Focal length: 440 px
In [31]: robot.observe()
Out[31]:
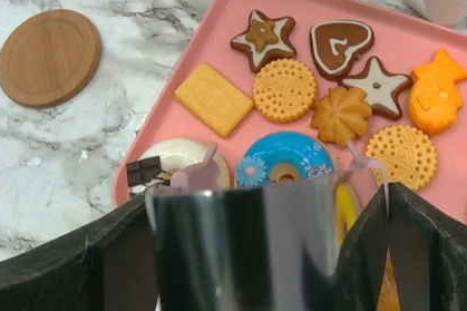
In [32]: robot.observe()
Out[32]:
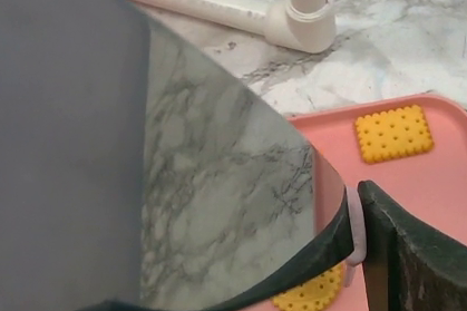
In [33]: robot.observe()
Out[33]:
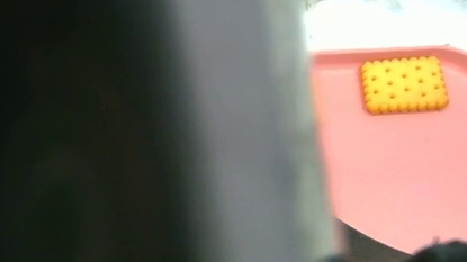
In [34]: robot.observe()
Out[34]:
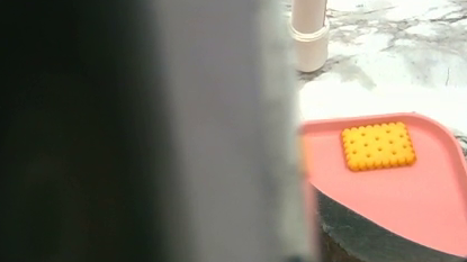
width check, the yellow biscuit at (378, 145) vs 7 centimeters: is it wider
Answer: No
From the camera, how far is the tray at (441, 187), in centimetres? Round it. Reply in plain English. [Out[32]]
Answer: Along the camera's viewing axis, the tray at (441, 187) is 28 centimeters out.
